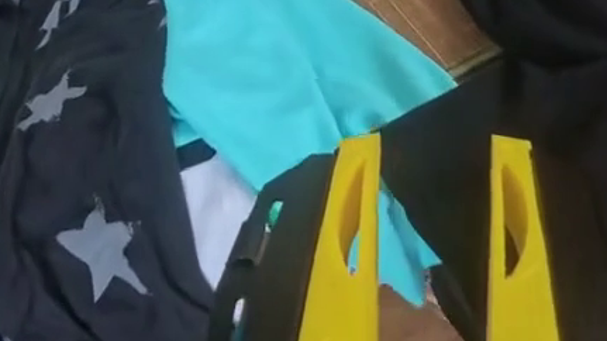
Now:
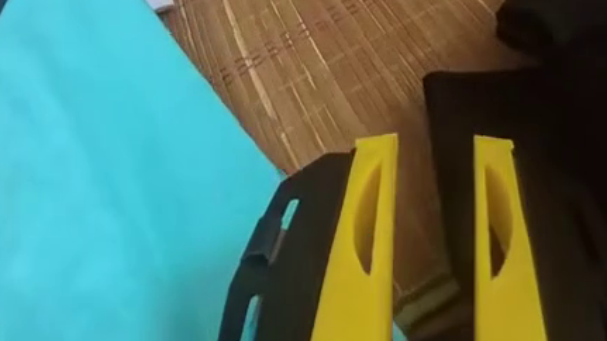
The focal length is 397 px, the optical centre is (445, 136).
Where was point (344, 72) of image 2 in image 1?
out of view
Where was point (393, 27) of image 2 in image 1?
out of view
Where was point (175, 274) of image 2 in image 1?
[304, 53]
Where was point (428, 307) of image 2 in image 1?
[463, 73]
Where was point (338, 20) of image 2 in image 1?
out of view
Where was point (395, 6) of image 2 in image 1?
out of view
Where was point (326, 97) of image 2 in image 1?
out of view
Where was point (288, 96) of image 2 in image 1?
out of view
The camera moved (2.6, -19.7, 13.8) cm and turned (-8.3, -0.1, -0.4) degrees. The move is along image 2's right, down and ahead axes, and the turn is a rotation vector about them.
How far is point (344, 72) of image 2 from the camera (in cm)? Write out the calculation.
Match in image 1: out of view, so can't triangulate
Depth ≈ 26.2 cm
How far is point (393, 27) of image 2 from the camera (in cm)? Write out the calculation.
Match in image 1: out of view, so can't triangulate
Depth ≈ 27.6 cm
